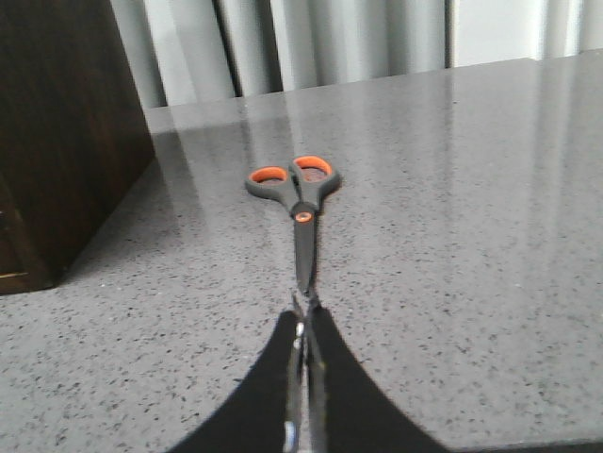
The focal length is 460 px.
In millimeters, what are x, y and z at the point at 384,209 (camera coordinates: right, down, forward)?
(59, -5, 340)

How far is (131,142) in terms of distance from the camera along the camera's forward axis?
45.4 cm

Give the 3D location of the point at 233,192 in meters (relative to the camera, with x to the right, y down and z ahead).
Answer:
(-0.063, -0.022, 0.406)

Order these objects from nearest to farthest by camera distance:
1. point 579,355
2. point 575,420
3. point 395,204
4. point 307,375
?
point 307,375 < point 575,420 < point 579,355 < point 395,204

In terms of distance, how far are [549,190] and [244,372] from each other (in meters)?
0.253

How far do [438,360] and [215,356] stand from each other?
0.106 m

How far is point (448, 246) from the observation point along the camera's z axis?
0.286 m

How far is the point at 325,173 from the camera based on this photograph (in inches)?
16.37

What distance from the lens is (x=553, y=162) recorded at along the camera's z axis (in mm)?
374

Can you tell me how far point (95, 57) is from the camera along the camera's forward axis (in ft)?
1.295

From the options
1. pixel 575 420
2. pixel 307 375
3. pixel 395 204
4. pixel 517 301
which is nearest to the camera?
pixel 307 375

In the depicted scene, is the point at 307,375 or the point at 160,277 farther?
the point at 160,277

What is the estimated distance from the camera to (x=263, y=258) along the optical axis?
30.3 centimetres

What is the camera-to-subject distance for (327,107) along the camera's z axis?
24.42 inches

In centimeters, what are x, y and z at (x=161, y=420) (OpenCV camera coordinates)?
(-6.1, 8.6, 19.8)

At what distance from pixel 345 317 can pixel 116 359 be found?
0.387 ft

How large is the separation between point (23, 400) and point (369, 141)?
36.6cm

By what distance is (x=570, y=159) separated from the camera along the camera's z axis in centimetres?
37.6

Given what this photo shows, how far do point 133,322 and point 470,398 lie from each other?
17.9cm

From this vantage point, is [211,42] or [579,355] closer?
[579,355]

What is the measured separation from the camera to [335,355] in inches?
3.50

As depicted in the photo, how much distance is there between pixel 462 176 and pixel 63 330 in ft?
0.985
